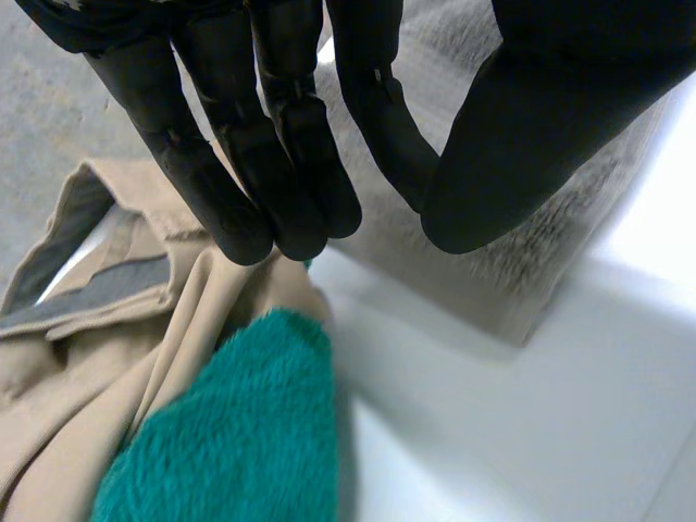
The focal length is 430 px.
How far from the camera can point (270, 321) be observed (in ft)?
0.498

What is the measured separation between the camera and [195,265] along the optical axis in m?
0.166

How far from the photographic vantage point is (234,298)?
0.537ft

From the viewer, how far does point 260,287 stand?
0.561ft
